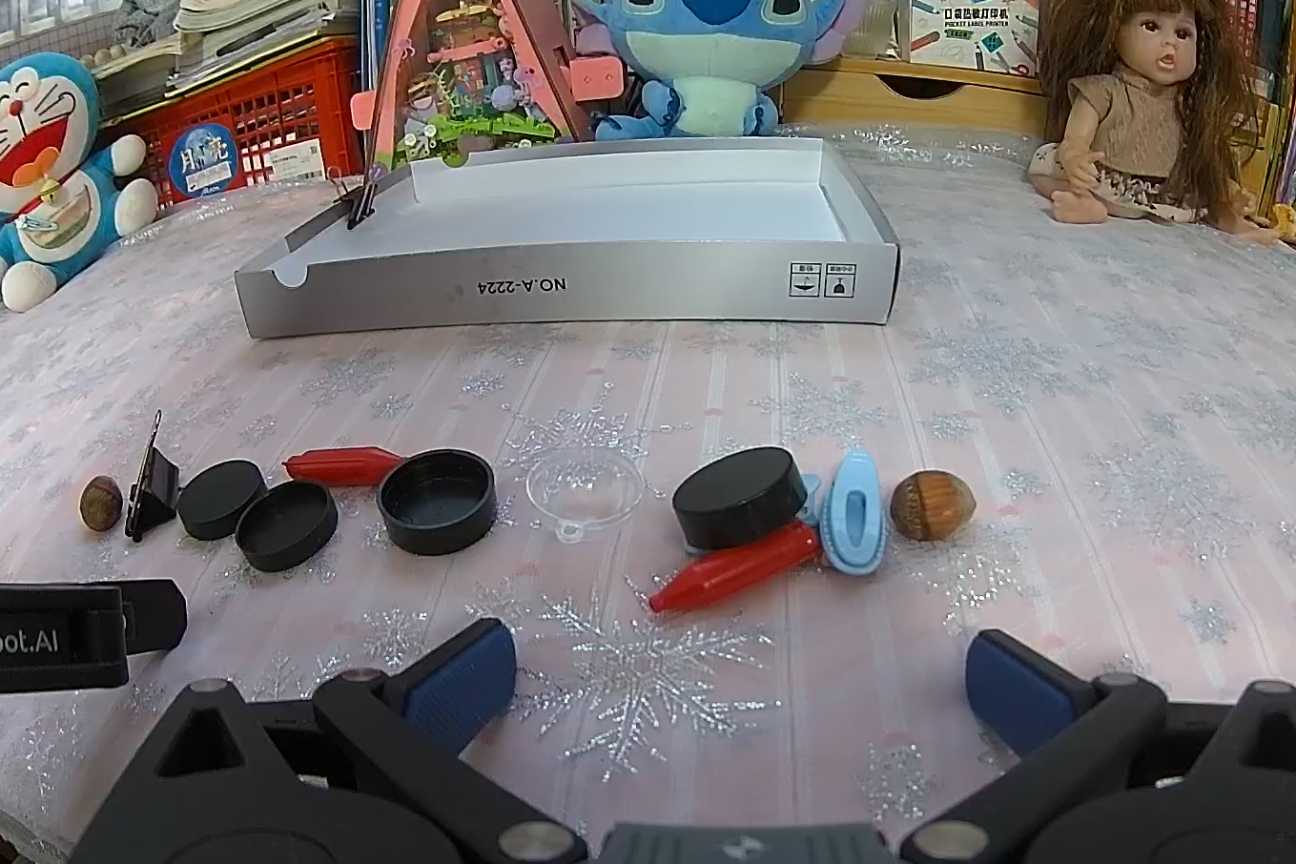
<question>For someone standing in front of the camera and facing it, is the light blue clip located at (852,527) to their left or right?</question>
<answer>left</answer>
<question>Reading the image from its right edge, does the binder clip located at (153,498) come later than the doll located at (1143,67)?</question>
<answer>yes</answer>
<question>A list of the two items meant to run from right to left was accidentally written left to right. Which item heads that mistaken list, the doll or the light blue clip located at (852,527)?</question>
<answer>the light blue clip</answer>
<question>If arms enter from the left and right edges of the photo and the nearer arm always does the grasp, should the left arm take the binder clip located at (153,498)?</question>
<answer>yes</answer>
